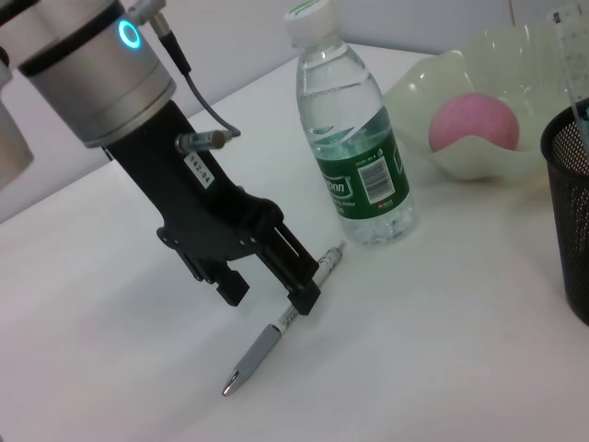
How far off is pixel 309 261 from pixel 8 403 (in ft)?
0.891

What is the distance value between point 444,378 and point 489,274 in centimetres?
8.5

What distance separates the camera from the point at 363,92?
37.3cm

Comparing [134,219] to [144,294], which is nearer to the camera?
[144,294]

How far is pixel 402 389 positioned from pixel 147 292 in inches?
10.53

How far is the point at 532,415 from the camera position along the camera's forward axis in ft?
0.917

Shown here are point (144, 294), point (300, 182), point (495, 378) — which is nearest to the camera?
point (495, 378)

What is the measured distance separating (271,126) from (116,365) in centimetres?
37.7

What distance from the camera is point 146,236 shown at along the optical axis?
0.588 metres

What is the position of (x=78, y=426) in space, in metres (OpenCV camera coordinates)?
(-0.155, 0.142, 0.392)

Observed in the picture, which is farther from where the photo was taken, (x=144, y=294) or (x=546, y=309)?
(x=144, y=294)

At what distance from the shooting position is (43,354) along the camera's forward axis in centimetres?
47.9

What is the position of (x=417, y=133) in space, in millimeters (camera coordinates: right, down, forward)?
(102, -77, 488)

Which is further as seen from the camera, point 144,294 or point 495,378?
point 144,294

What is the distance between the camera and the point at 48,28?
0.813ft

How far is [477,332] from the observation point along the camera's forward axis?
0.333 meters

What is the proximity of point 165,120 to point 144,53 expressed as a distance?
3.4 centimetres

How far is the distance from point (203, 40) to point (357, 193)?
0.518m

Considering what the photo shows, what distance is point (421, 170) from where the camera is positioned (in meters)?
0.498

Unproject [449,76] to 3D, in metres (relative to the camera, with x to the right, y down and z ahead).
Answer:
(0.142, -0.138, 0.534)

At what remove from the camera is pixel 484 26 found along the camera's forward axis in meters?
0.597

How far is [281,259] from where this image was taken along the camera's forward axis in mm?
347

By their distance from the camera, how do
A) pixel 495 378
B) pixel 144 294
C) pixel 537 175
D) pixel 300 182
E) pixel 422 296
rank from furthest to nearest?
pixel 300 182 → pixel 144 294 → pixel 537 175 → pixel 422 296 → pixel 495 378
